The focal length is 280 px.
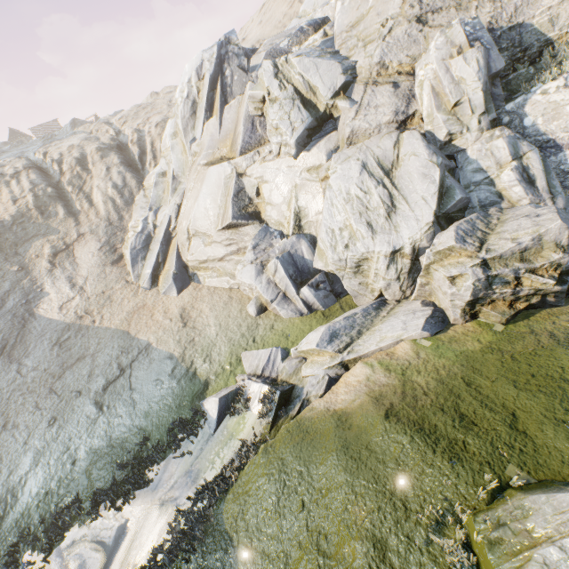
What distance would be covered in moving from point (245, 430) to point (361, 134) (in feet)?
41.3

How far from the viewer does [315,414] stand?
796 centimetres

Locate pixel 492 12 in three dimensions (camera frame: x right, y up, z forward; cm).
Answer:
(784, 1030, 1075)

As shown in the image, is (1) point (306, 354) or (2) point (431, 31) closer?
(1) point (306, 354)

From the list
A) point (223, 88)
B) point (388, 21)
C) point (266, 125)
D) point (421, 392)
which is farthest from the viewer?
point (223, 88)

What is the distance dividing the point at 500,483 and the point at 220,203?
15692 millimetres

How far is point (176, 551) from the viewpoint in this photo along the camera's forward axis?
22.7 ft

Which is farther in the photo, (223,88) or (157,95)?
(157,95)

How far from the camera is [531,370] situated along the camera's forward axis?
6387 millimetres

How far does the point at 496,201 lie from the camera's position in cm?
955

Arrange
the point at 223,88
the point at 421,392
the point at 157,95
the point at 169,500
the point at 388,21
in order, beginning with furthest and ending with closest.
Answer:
the point at 157,95, the point at 223,88, the point at 388,21, the point at 169,500, the point at 421,392

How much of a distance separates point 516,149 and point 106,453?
1767 cm

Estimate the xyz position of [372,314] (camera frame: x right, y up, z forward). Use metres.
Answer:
(3.14, -1.07, 10.20)

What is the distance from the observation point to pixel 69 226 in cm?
2261

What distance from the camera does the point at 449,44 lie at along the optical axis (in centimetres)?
999

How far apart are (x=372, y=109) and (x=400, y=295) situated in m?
8.18

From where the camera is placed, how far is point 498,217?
8.62 metres

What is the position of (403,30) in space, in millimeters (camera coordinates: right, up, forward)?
(5036, 10769, 12070)

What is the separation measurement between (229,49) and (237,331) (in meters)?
17.7

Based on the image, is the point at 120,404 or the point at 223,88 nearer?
the point at 120,404

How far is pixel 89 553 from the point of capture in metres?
7.98

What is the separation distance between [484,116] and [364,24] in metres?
7.93

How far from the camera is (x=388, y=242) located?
32.3ft
